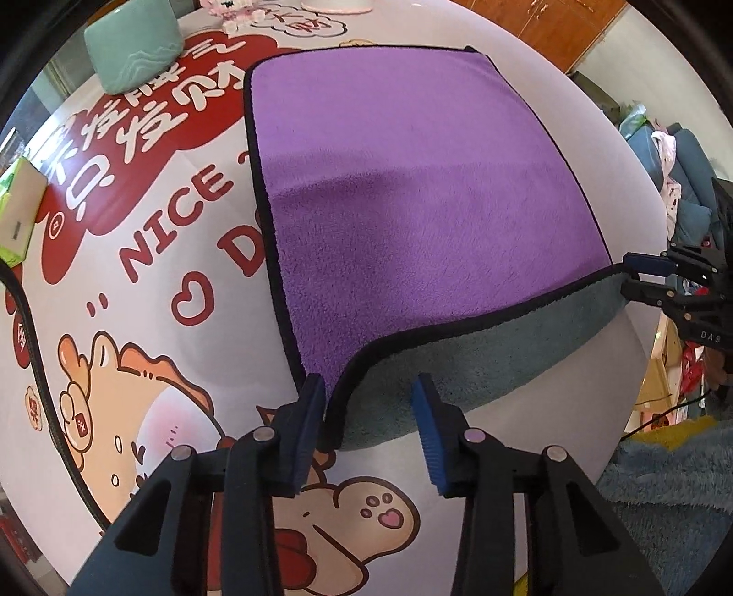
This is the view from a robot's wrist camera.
Pick the nearer of point (437, 539) and point (482, 123).
point (437, 539)
Depth estimate for point (572, 269), please. Answer in metres. Number only.
0.180
Depth of point (418, 158) minus depth of point (487, 476)? Answer in metres. Number only.
0.115
Along the viewing direction, how far away is point (218, 141)? Answer in metres. Number only.
0.158
Could you estimate how far point (310, 108) is from the camera? Answer in metres. Number only.
0.168
How far is point (437, 539) located from point (418, 158)? Answer in metres. Number only.
0.258
